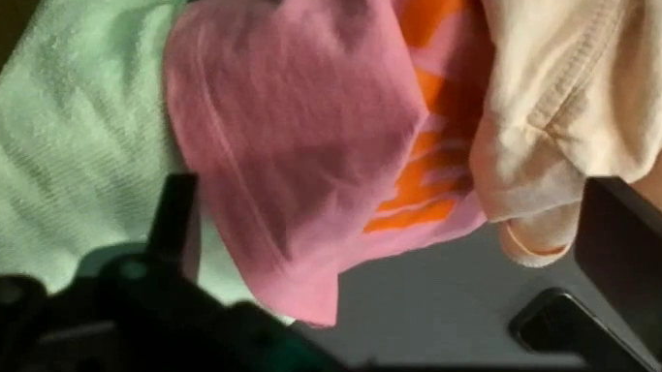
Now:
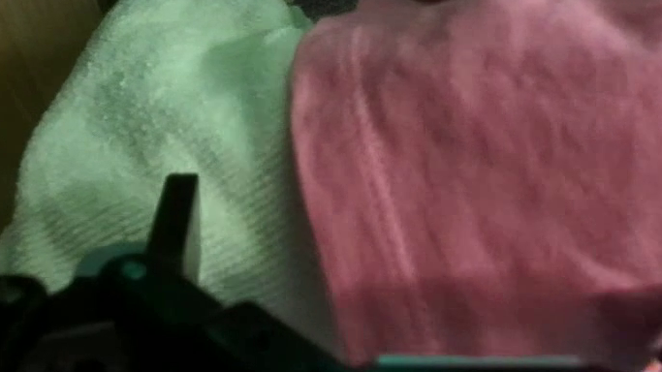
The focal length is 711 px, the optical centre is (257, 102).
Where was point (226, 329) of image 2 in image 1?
on the gripper
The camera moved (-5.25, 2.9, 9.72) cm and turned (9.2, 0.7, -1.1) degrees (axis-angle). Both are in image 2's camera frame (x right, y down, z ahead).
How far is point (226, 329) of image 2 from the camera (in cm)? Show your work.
Match in image 1: it moves with the camera, so can't triangulate
Depth by eye ~ 9.3 cm
